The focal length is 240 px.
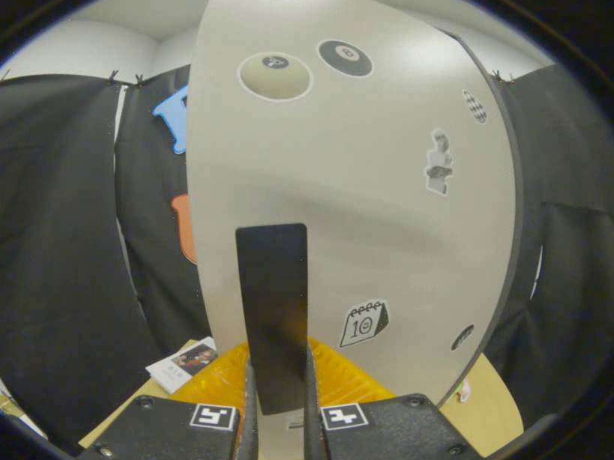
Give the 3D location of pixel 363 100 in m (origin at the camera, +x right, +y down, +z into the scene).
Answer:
(0.043, -0.106, 0.145)

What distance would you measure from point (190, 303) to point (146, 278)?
0.237 meters

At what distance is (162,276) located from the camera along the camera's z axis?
2.704 feet

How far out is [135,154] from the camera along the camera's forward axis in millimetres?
787

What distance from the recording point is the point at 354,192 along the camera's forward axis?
0.154m

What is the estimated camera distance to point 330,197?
150 mm

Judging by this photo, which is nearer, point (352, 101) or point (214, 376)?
point (214, 376)

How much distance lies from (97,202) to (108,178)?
133 millimetres

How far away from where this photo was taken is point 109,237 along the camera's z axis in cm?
71.5

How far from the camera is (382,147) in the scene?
0.155 metres

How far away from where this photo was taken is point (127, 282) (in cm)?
76.8

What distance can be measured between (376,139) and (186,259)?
2.788ft

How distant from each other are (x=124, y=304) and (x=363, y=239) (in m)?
1.022

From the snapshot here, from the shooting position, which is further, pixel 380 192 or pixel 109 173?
pixel 109 173

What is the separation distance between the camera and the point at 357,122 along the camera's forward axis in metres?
0.147

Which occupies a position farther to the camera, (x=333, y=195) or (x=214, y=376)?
(x=333, y=195)

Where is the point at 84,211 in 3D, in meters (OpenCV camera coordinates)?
(-0.826, -0.103, 0.614)

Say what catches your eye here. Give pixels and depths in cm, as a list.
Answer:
- card [181, 365]: 51.1 cm
- pale cabinet door [360, 198]: 15.6 cm
